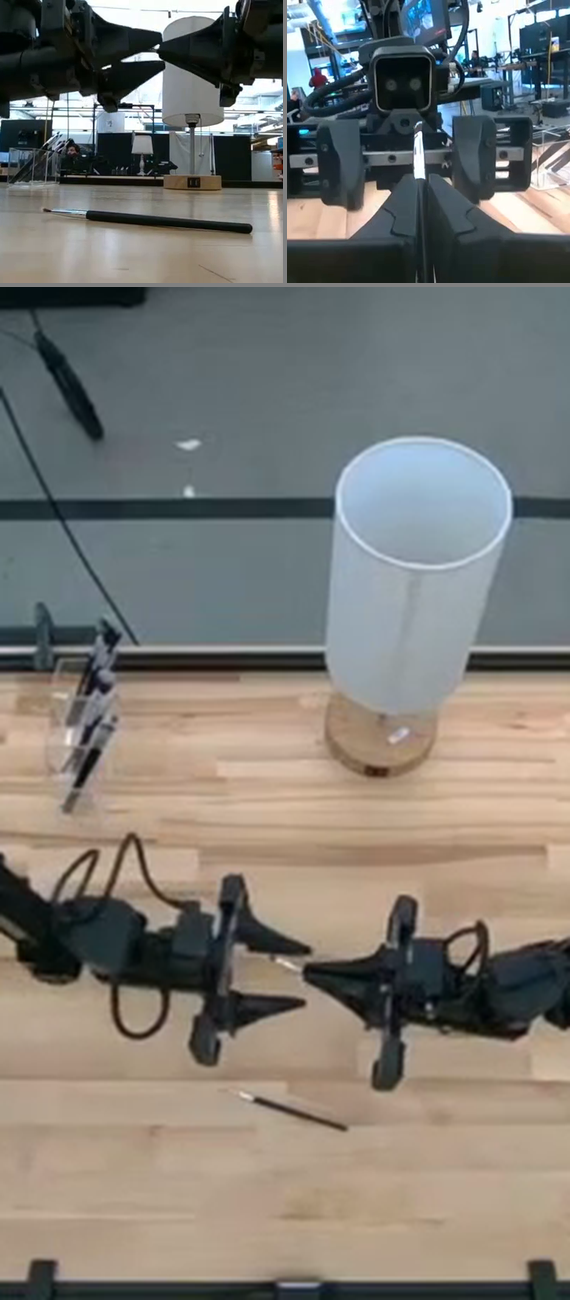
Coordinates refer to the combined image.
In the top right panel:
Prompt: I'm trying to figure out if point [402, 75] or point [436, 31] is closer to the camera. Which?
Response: point [402, 75]

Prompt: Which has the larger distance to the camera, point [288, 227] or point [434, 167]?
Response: point [288, 227]

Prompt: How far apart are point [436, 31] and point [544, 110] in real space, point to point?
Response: about 352.1 centimetres

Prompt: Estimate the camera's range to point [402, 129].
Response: about 19.4 centimetres

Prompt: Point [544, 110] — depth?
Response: about 397.1 centimetres

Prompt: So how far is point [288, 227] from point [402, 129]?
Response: about 32.9 centimetres

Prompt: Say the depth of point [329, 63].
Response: about 422.8 centimetres

